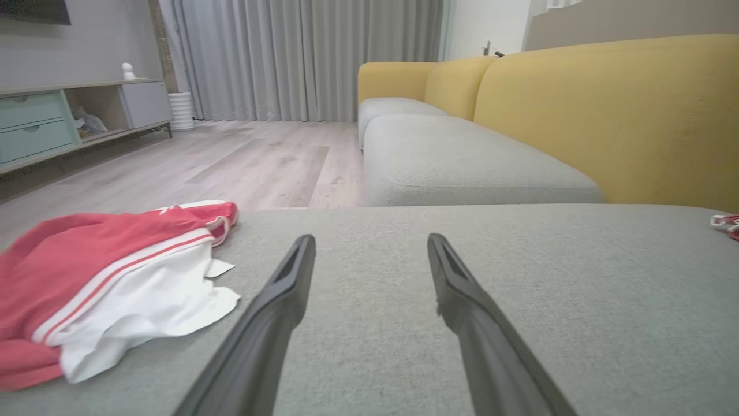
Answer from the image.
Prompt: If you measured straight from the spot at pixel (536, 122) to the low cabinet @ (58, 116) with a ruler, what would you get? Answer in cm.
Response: about 242.2 centimetres

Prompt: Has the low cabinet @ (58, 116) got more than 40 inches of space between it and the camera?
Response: yes

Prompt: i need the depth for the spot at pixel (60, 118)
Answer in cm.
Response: about 151.0 centimetres

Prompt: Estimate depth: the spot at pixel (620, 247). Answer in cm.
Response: about 31.3 centimetres

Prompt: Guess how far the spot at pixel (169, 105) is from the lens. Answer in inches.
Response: about 95.3 inches

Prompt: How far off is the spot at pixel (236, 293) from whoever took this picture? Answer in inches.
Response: about 9.7 inches

